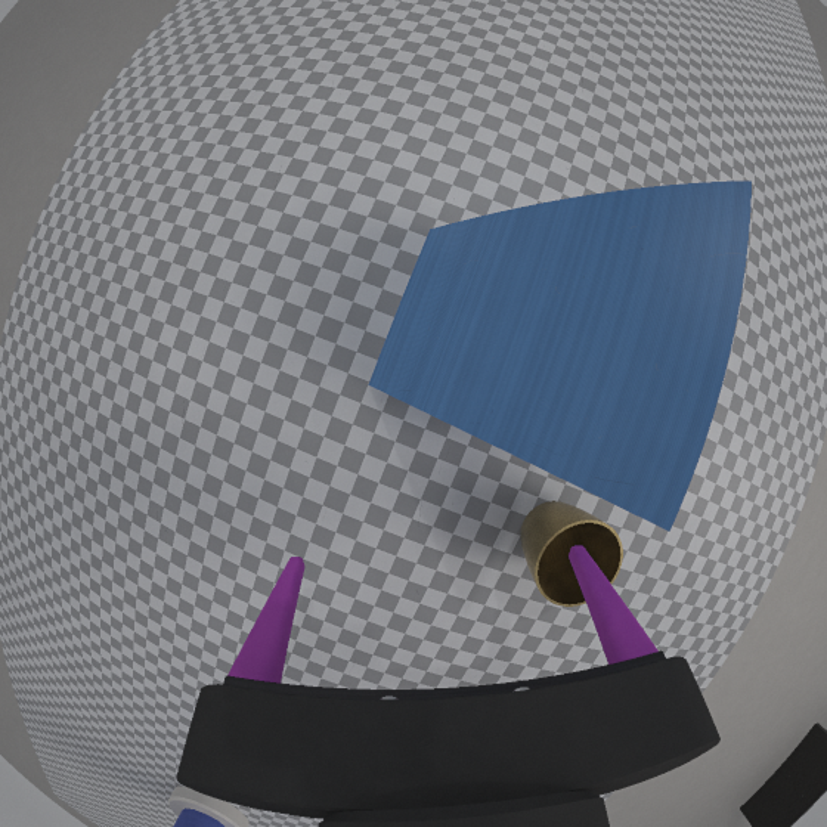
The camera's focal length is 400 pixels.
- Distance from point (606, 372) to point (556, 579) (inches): 5.5 in
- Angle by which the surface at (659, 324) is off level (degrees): 58 deg
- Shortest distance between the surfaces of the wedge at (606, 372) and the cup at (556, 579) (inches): 1.3 in
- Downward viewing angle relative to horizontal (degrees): 86 deg
